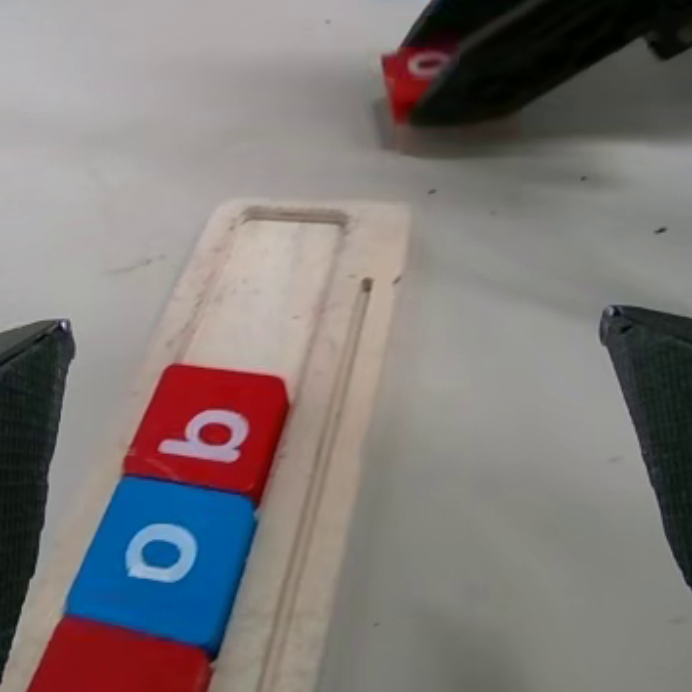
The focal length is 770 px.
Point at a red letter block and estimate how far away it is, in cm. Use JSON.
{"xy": [214, 423], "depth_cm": 17.1}
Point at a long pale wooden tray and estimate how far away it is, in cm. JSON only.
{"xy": [286, 288], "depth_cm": 21.0}
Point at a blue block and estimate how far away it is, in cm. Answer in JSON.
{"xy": [165, 560], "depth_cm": 14.8}
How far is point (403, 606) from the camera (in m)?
0.145
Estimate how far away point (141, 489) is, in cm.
16.1
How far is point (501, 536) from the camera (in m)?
0.151
